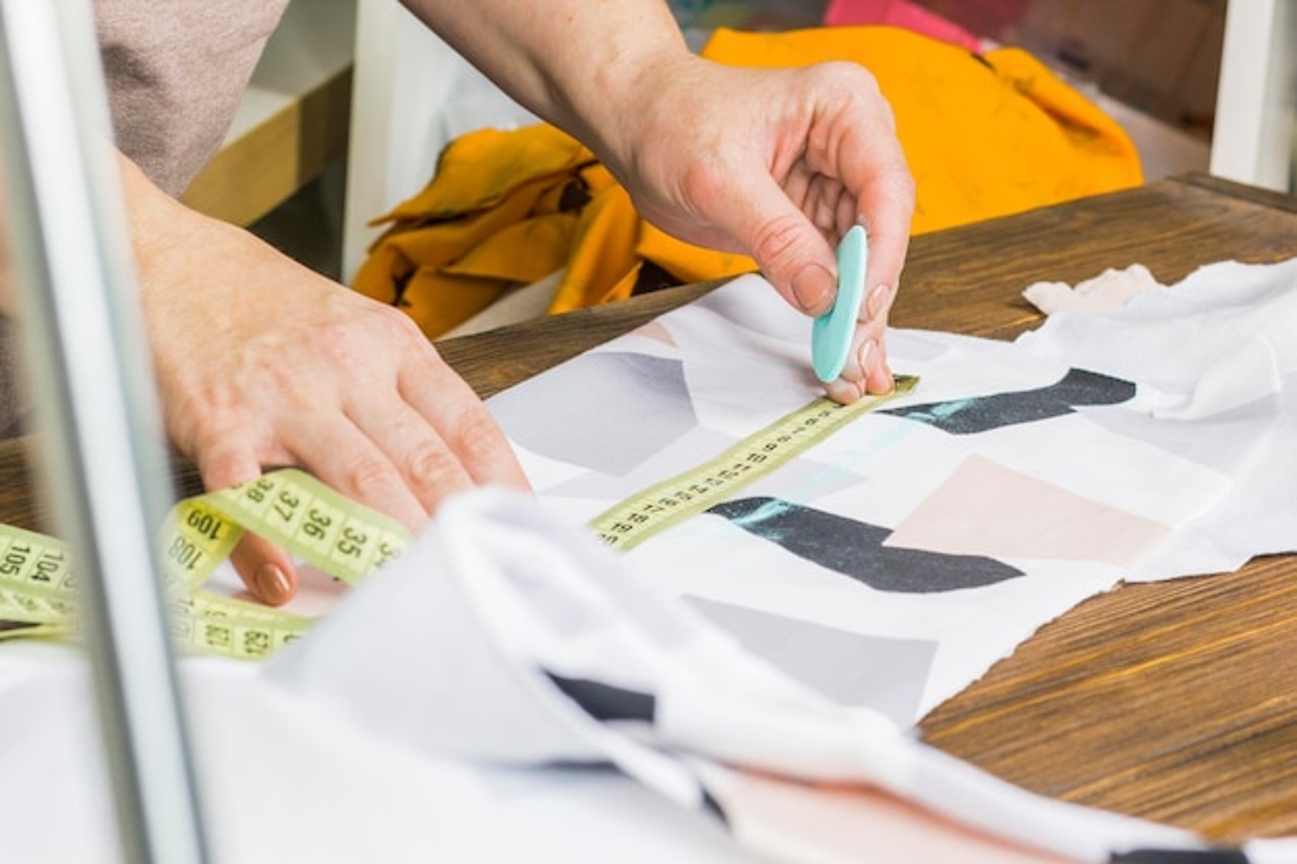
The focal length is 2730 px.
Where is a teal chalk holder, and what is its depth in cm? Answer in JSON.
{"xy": [842, 309], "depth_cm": 99.0}
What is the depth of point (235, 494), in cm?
83.5
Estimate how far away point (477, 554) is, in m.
0.65
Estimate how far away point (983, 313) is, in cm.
107.4
